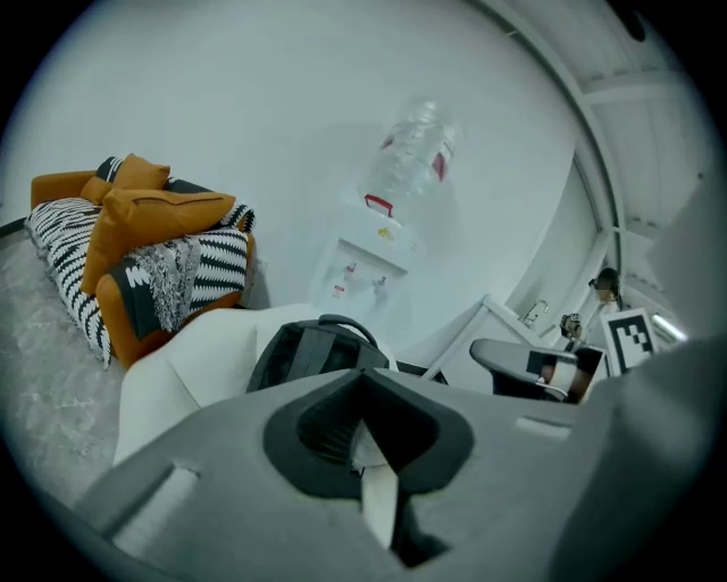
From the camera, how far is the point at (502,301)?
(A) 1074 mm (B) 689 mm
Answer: A
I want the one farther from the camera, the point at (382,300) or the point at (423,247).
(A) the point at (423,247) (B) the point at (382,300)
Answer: B
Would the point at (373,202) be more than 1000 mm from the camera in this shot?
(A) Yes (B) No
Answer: B
